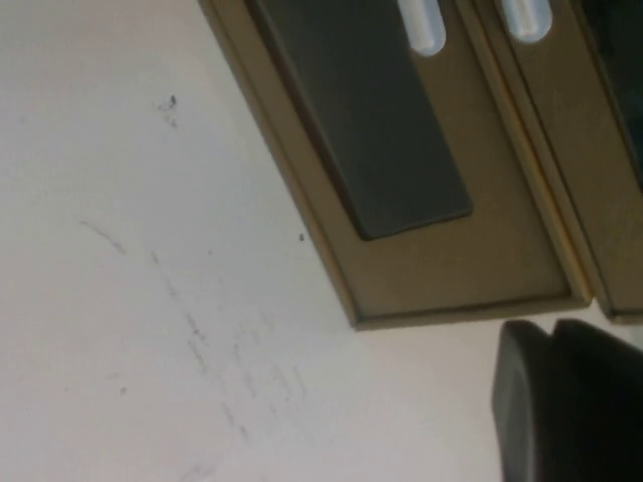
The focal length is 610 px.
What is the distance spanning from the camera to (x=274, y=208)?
1.133ft

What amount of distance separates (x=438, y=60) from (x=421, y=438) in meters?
0.241

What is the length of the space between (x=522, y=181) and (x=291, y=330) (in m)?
0.148

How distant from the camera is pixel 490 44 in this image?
24.6 centimetres

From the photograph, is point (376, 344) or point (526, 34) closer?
point (526, 34)

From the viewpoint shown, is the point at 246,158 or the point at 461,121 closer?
the point at 461,121

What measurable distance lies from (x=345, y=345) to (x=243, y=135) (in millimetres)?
137

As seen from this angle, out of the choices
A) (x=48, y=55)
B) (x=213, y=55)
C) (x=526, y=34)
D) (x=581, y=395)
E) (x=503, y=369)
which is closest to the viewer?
(x=581, y=395)

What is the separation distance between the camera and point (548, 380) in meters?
0.081

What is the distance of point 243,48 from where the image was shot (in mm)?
331

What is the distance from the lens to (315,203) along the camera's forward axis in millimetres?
346

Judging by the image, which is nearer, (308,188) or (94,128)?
(94,128)

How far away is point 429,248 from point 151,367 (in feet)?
0.477

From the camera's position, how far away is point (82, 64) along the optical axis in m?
0.287

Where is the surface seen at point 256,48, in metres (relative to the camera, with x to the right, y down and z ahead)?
(-0.030, -0.107, 0.326)

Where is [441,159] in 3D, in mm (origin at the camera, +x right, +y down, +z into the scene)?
(59, -41, 280)

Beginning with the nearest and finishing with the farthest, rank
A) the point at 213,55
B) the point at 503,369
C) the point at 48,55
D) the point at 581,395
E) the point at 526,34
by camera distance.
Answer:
the point at 581,395
the point at 503,369
the point at 526,34
the point at 48,55
the point at 213,55

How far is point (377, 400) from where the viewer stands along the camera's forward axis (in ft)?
1.218

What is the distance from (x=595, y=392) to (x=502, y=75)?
7.77 inches

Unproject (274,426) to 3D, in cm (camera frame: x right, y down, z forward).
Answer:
(-2.0, 9.4, 31.9)

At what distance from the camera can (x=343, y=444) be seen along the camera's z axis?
0.347 metres

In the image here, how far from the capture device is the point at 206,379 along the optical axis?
0.976 feet

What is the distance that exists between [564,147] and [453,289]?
0.091m
